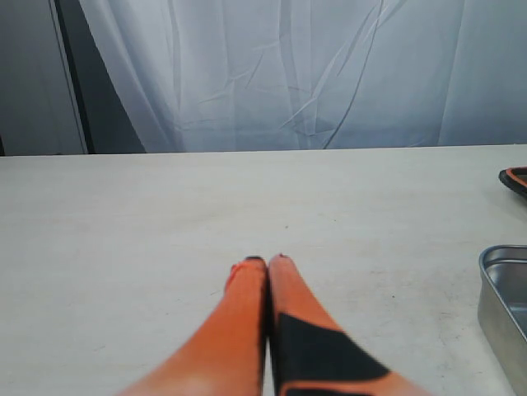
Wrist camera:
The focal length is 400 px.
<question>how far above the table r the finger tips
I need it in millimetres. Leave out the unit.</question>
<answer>198</answer>
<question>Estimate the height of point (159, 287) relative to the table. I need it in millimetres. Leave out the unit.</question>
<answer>0</answer>
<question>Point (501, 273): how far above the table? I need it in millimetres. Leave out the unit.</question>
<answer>40</answer>
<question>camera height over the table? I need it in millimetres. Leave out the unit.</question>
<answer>281</answer>
